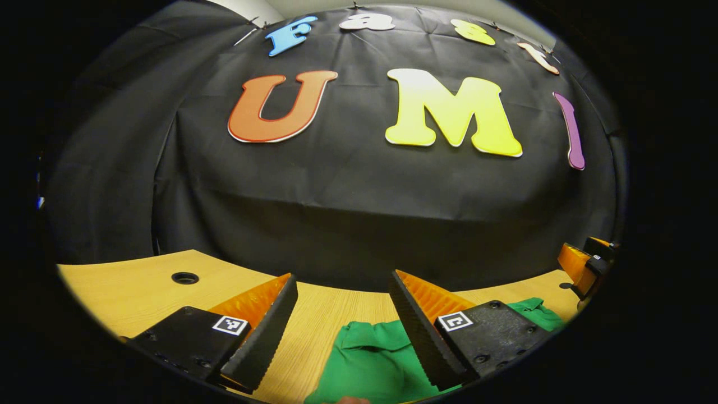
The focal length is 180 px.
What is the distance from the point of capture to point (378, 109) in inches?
13.46

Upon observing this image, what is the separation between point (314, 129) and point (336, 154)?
0.271 feet

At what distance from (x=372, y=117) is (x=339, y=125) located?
0.072 metres

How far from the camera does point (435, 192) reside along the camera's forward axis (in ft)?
1.087

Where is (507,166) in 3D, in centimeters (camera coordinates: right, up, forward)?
(35.6, 10.1, 31.2)

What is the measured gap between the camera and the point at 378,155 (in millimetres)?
339

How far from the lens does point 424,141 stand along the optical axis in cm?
33.3

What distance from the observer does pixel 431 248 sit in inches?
13.51

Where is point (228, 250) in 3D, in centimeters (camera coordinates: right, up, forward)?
(-34.2, -13.8, 36.6)

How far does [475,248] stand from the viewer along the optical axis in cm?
33.3

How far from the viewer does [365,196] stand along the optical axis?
336 millimetres

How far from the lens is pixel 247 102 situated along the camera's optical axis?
1.178ft

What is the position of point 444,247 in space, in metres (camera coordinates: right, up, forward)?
(0.181, -0.103, 0.340)

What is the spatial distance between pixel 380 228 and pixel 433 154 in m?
0.203

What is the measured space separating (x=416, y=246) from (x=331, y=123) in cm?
33.8

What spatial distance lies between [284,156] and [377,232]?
0.259 meters

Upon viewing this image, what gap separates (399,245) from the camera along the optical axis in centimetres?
34.8

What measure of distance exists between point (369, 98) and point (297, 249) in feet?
1.368
